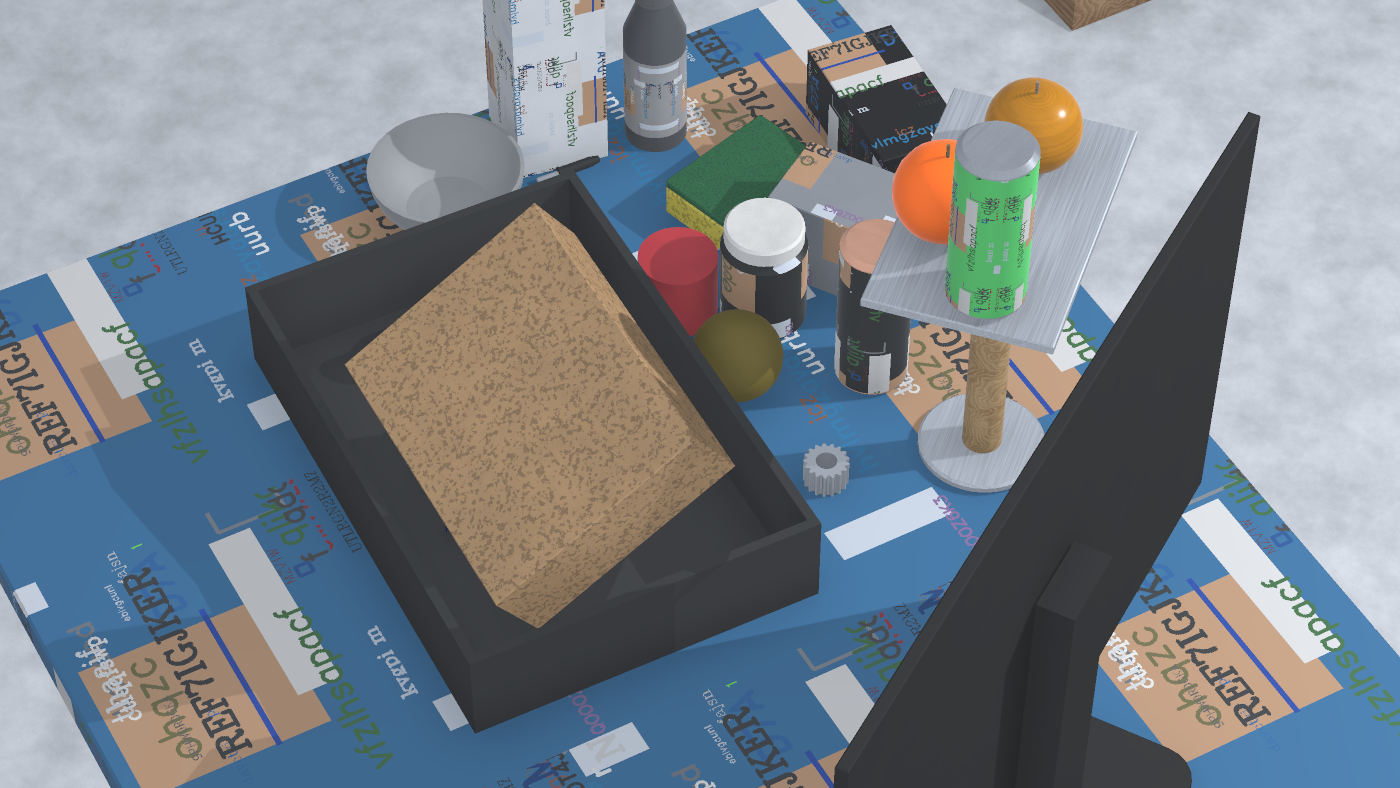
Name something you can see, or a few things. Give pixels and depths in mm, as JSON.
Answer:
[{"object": "ball", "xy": [741, 352], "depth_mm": 2544}, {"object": "sponge", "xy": [731, 176], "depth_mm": 2698}]

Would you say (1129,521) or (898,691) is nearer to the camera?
(898,691)

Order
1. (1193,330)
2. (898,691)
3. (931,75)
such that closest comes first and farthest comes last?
1. (898,691)
2. (1193,330)
3. (931,75)

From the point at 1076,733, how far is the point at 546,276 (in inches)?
19.12

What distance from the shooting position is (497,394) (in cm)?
241.5

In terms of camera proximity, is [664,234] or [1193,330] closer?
[1193,330]

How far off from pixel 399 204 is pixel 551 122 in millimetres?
130

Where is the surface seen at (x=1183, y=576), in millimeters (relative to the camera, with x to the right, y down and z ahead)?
(334, 126, 2485)

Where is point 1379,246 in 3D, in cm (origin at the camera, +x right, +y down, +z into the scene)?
(73.1, -15.9, 387.4)

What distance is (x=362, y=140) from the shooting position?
3.981 m

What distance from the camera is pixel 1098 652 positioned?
86.66 inches

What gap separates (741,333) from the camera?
100.29 inches

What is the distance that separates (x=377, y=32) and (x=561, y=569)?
1824 mm

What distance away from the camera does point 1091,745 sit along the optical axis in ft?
7.798

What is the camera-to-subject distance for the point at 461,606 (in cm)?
246.3

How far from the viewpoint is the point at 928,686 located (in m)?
1.952

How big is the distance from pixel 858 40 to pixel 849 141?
0.086 metres

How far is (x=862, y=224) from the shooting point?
8.280ft
